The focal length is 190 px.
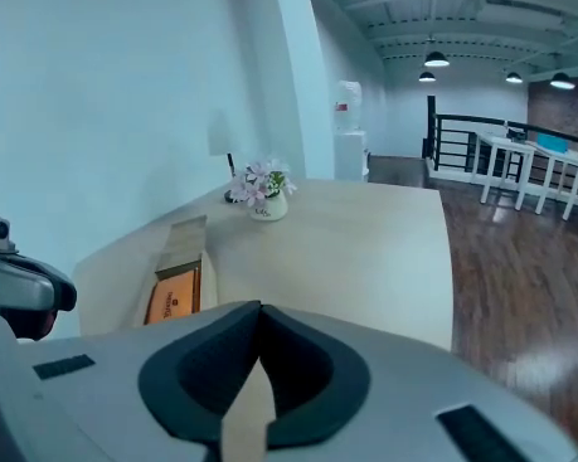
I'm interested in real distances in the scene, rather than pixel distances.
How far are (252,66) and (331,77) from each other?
1720mm

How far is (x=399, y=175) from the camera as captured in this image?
2.981 meters

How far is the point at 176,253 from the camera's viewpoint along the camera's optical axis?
0.372 metres

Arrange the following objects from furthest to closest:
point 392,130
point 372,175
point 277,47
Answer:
point 392,130 → point 372,175 → point 277,47

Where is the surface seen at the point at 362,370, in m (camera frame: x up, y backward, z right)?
(-0.050, -0.059, 0.027)

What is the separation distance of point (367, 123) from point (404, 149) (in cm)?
169.9

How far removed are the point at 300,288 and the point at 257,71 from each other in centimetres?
133.9

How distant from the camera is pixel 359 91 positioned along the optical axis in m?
1.427

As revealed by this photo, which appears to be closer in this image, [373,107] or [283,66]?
[283,66]

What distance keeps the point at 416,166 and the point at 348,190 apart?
360.0 cm

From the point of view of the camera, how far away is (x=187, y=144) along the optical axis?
0.767m

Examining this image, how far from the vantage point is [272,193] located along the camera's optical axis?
55.9cm

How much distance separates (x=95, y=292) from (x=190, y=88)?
3.081 feet

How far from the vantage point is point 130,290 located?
1.238 ft

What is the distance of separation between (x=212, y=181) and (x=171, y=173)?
232 millimetres

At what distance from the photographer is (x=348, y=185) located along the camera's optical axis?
2.504 ft

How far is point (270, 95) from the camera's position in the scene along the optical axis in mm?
1059

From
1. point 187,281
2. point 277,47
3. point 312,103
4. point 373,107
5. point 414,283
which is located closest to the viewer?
point 187,281

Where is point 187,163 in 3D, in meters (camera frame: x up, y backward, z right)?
(0.324, -0.794, -0.488)

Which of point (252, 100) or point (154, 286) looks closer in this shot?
point (154, 286)

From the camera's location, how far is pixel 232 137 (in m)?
0.639

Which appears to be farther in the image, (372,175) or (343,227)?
(372,175)

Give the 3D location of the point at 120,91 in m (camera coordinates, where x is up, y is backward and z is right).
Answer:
(0.540, -0.451, -0.651)
